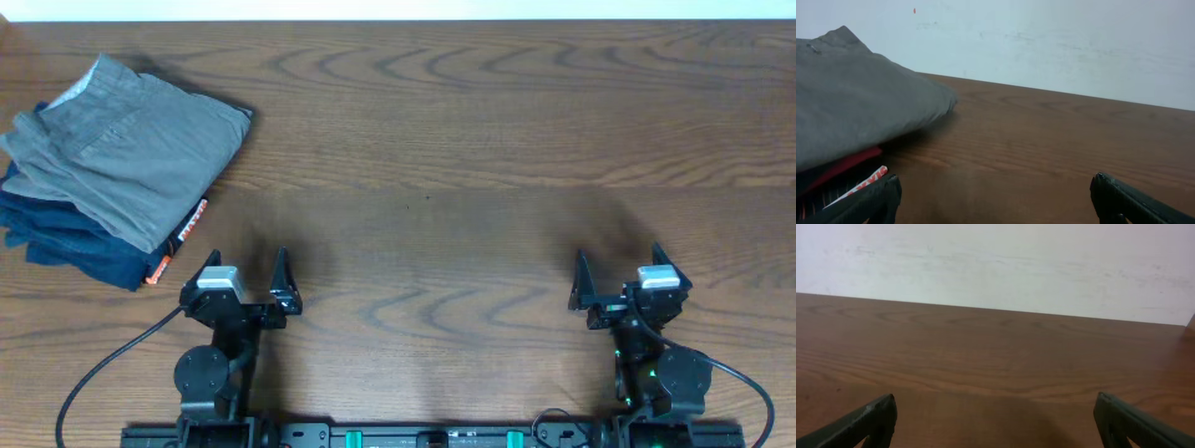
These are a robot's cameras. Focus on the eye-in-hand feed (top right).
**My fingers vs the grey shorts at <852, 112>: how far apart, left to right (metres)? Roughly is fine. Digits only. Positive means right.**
-0.15

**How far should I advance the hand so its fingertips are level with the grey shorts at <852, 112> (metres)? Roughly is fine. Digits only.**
0.11

